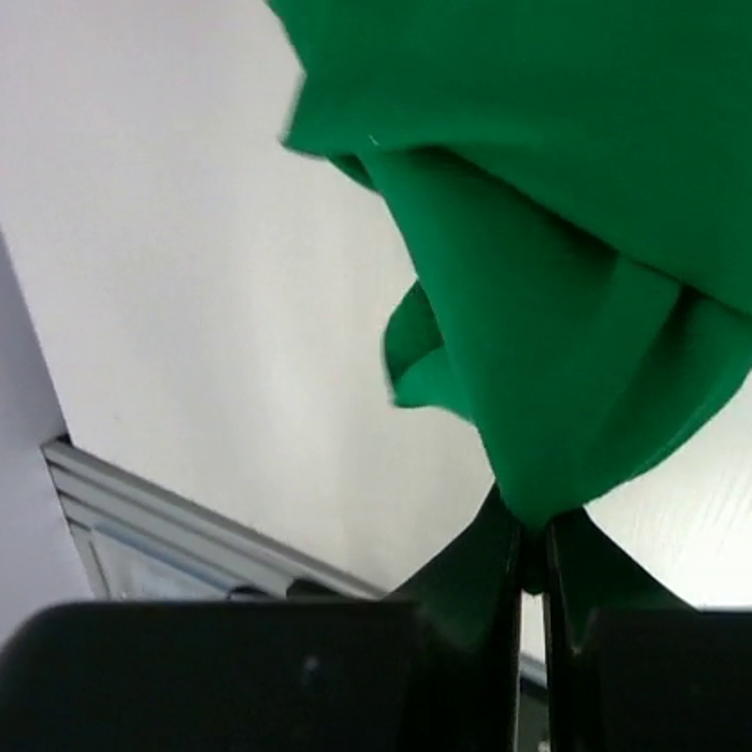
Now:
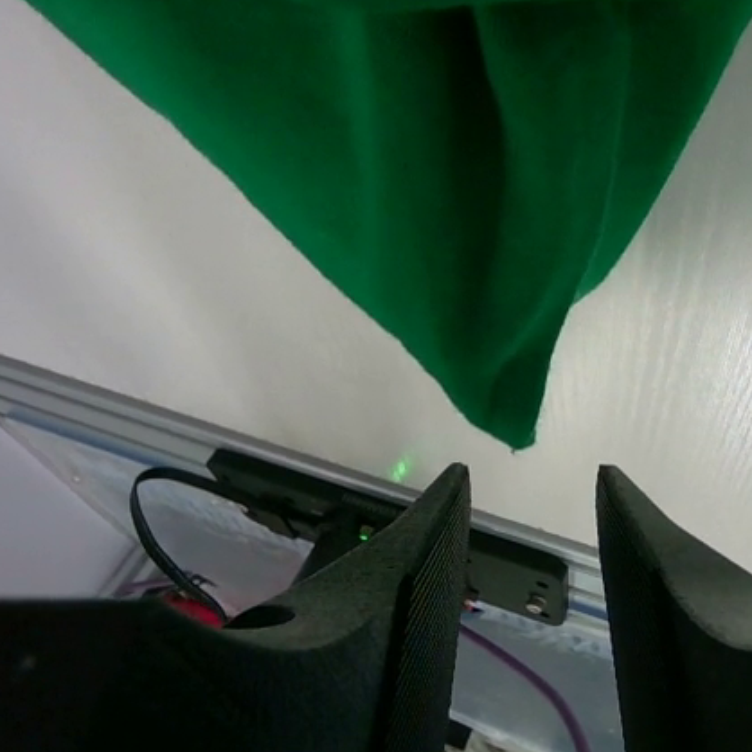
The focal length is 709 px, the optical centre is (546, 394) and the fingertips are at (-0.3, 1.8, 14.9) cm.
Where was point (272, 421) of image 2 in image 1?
[364, 556]
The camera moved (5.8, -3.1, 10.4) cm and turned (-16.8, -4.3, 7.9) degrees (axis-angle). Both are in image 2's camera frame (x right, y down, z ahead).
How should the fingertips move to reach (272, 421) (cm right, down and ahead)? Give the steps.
Same point in image 1: (364, 556)
Lens distortion: small
With the camera's turn undone = (364, 556) rotated by (16.8, 4.3, -7.9) degrees = (433, 364)
Shift in x = 433 - 272 = 161 px
Pixels from centre = 433 - 546 = -113 px
Depth = (focal length × move right - pixels from centre × move ahead) / shift = (709 × 5.8 - (-113) × 10.4) / 161 = (4112.2 - (-1175.2)) / 161 = 5287.4 / 161 = 32.8 cm
Right of the camera = (x - centre x) × depth / focal length = (272 - 546) × 32.8 / 709 = -12.7 cm
Down from the camera = (y - centre y) × depth / focal length = (421 - 394) × 32.8 / 709 = 1.2 cm
From the fingertips = (right, down, depth) - fingertips = (-12.7, 1.2, 32.8) - (-0.3, 1.8, 14.9) = (-12.4, -0.6, 17.9) cm
Between the fingers? no
